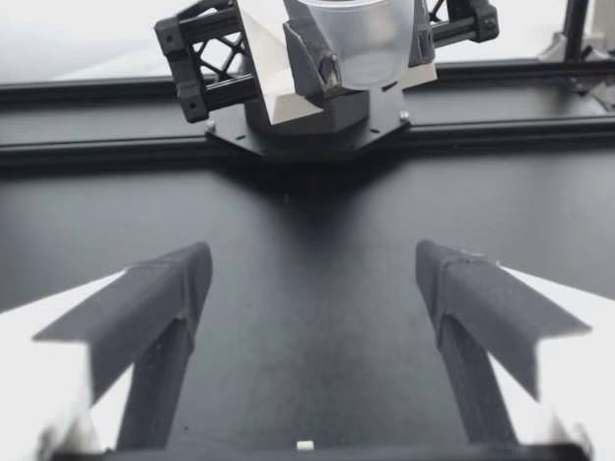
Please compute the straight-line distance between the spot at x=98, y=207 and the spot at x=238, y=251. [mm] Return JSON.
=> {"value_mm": 147}
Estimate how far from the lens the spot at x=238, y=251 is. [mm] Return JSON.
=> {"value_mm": 476}
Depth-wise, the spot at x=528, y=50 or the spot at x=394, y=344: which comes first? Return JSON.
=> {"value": "spot at x=394, y=344"}
